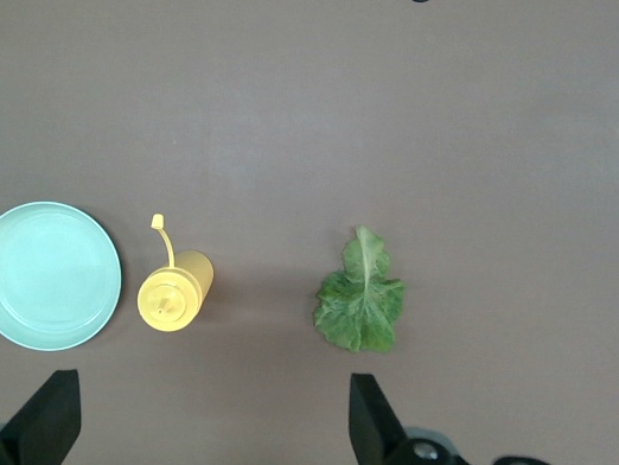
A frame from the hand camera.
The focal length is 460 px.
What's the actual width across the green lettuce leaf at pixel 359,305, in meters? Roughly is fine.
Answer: 0.11 m
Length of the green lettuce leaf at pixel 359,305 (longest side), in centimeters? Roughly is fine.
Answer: 16 cm
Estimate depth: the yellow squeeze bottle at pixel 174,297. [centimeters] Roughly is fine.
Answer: 45 cm
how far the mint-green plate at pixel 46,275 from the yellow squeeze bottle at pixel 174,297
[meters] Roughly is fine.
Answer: 0.26 m
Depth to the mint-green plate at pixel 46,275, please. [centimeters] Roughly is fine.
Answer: 62 cm
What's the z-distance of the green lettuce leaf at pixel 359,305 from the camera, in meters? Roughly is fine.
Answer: 0.61 m
